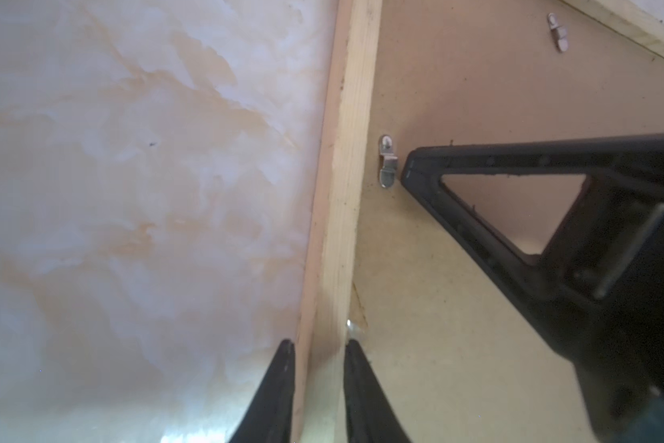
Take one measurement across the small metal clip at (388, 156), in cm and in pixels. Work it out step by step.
Physical span ≈ 2.4 cm
Edges: (388, 135), (388, 187)
Apparent span = 187 - 135 = 52 px
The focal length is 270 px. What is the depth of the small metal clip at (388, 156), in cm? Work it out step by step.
Distance = focal length × physical span / apparent span = 270 × 2.4 / 52 = 12.5 cm
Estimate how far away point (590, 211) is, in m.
0.079
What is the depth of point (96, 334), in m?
0.098
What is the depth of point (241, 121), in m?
0.118
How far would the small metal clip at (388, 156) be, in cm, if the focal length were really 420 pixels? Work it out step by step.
Distance = focal length × physical span / apparent span = 420 × 2.4 / 52 = 19.4 cm
